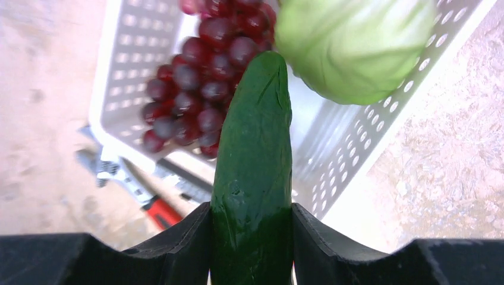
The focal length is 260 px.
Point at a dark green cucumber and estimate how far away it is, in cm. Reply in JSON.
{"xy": [251, 203], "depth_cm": 11.2}
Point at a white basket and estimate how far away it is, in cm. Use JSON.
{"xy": [338, 133], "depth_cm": 24.4}
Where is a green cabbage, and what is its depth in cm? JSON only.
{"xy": [350, 41], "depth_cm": 13.7}
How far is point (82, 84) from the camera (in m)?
0.308
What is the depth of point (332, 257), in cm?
6.7
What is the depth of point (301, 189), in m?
0.256
